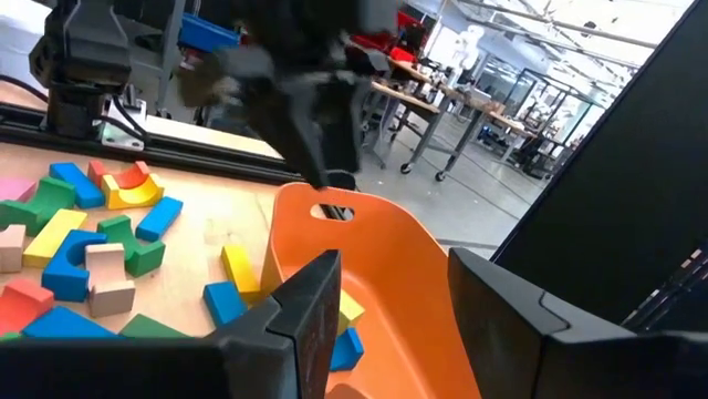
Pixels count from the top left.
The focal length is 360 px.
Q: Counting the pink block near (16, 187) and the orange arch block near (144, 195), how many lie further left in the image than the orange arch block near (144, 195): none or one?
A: one
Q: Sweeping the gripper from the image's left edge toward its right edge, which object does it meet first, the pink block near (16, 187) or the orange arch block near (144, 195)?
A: the pink block
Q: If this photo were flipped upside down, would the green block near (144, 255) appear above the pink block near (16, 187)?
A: yes
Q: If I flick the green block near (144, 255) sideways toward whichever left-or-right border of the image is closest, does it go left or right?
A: left
